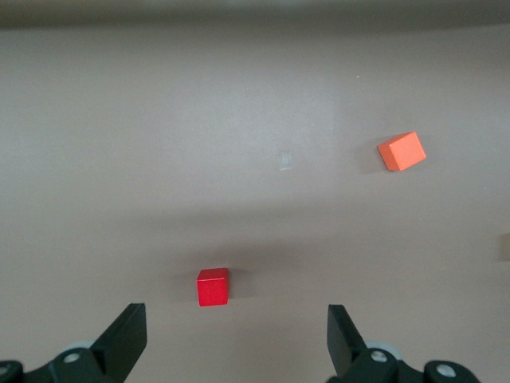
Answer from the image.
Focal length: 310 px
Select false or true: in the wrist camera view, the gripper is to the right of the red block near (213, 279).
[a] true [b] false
[a] true
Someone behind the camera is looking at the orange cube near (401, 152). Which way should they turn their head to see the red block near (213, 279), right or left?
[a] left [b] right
[a] left
